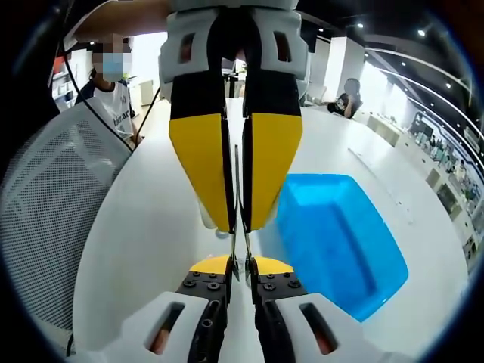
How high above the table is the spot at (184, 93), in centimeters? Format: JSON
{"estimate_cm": 14}

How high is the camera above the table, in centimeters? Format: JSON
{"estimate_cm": 16}

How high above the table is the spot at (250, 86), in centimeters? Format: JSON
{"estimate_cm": 15}

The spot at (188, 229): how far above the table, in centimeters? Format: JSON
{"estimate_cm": 0}

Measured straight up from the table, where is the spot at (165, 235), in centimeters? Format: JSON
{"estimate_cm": 0}

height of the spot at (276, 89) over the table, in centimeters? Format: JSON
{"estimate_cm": 15}

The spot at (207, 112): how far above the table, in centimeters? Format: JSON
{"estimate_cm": 14}

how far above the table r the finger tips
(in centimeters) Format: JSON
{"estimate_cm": 3}

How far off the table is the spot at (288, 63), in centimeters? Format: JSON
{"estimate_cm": 16}

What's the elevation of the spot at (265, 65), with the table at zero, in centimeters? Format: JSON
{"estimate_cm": 16}

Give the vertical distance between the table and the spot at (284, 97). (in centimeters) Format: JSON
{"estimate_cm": 15}

